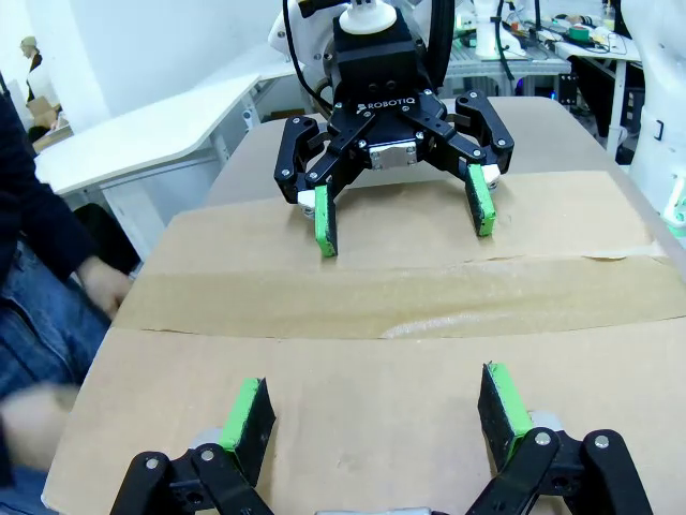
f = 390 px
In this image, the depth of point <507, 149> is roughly 241 mm.
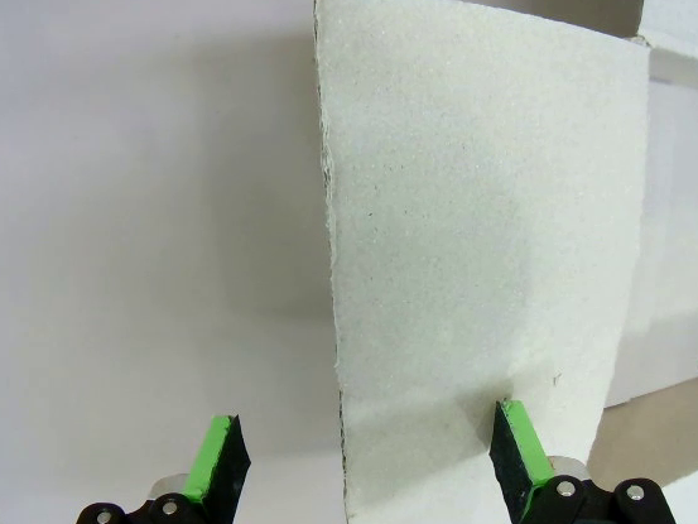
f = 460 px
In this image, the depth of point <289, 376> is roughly 269 mm.
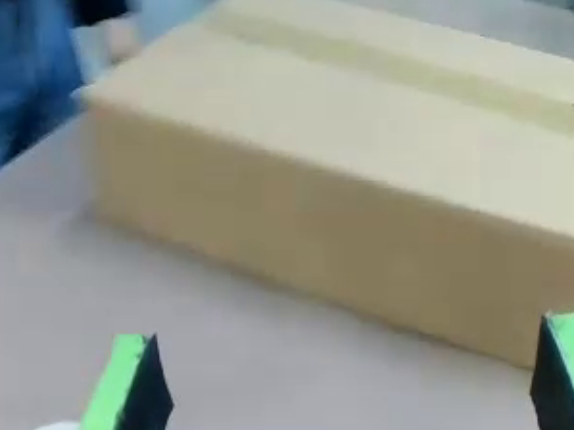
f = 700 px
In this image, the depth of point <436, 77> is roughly 525 mm.
